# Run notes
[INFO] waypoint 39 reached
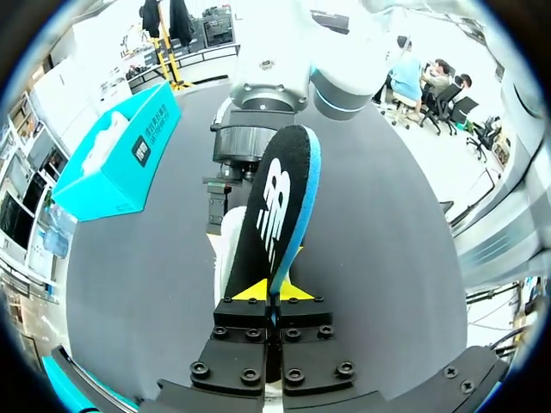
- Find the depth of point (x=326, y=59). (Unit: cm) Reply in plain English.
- Looks like 16.8 cm.
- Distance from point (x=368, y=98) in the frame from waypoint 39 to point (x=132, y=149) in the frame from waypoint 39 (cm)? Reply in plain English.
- Looks like 42.7 cm.
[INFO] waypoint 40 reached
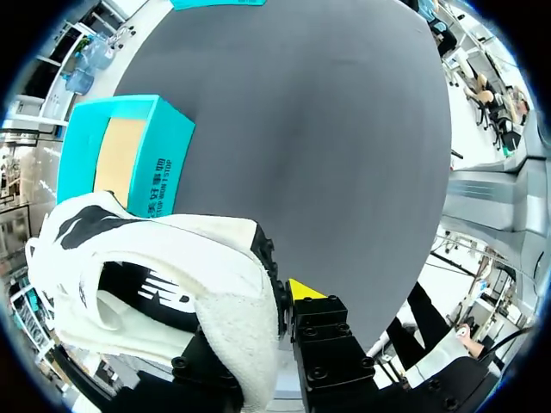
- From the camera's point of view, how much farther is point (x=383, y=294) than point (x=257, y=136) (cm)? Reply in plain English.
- It's 6.8 cm farther away.
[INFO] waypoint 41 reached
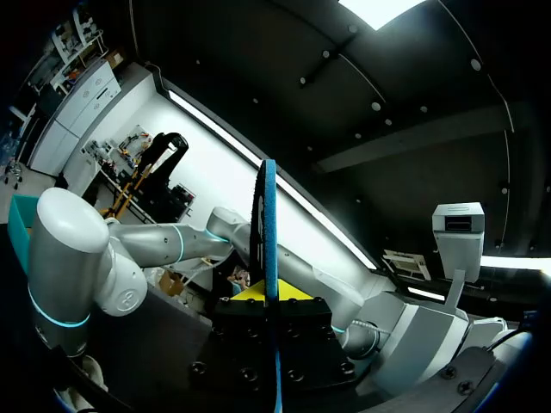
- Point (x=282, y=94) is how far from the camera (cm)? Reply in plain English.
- Roughly 237.3 cm.
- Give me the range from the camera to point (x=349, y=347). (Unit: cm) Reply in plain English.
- The camera is 33.0 cm from point (x=349, y=347).
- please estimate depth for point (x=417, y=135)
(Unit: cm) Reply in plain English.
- About 126.4 cm.
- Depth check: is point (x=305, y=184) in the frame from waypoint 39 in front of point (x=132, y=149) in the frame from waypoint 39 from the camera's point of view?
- Yep.
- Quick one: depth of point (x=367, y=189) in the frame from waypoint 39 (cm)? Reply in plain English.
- Close to 31.7 cm.
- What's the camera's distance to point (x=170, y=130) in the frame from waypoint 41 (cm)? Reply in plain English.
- The depth is 270.1 cm.
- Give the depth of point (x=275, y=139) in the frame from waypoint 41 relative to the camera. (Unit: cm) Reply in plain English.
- Roughly 303.6 cm from the viewpoint.
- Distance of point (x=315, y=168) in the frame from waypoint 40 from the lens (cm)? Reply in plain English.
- About 32.8 cm from the camera.
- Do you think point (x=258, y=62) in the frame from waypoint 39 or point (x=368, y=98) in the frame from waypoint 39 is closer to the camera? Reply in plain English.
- It's point (x=258, y=62) in the frame from waypoint 39.
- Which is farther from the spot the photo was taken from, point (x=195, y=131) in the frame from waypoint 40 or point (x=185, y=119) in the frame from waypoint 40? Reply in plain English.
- Point (x=195, y=131) in the frame from waypoint 40, I'd say.
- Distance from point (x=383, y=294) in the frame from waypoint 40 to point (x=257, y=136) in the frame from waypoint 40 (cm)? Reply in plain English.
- Approximately 48.4 cm.
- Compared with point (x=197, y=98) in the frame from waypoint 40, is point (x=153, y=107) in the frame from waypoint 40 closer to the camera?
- Yep.
